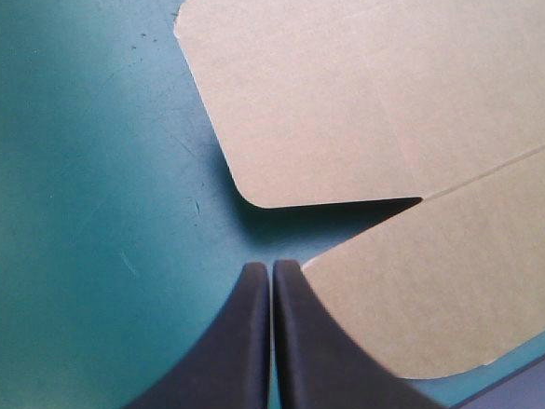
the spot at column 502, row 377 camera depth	0.284 m
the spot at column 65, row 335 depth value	0.280 m
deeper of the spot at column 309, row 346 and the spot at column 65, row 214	The spot at column 65, row 214
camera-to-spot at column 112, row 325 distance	0.282 m
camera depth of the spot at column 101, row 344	0.279 m
